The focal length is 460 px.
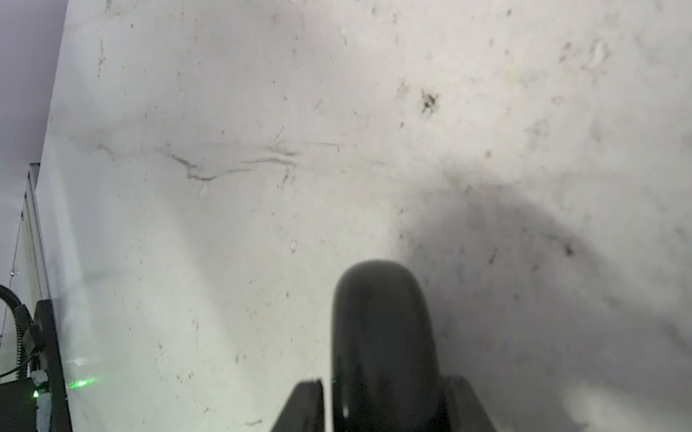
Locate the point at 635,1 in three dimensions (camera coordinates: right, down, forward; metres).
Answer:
(0.054, -0.038, 0.078)

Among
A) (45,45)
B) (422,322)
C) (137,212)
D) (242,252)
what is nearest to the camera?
(422,322)

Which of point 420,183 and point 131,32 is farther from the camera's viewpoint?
point 131,32

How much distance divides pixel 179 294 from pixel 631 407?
204 mm

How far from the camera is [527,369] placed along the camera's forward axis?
10.0 cm

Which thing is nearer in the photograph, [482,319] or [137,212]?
[482,319]

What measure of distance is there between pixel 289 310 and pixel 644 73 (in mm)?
128

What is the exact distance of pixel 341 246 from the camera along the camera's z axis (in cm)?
14.5

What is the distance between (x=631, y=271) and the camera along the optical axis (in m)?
0.08

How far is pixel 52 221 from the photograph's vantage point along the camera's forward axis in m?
0.49

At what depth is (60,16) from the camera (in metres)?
0.51

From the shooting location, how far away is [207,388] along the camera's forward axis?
0.708ft

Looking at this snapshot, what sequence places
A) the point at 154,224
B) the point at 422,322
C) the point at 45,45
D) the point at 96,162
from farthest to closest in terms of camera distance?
the point at 45,45 > the point at 96,162 > the point at 154,224 > the point at 422,322

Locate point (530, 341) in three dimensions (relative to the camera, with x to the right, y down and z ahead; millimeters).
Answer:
(39, 24, 99)

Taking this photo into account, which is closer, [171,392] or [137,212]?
[171,392]

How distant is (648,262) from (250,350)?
0.14 metres

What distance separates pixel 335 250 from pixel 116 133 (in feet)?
0.81

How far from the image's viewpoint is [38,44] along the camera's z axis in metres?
0.52

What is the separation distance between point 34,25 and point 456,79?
56.6 centimetres

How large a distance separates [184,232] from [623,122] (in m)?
0.20

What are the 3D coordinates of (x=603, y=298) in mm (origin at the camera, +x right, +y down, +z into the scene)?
(49, 14, 87)

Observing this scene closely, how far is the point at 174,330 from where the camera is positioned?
0.801 feet

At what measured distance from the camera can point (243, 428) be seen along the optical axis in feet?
0.63
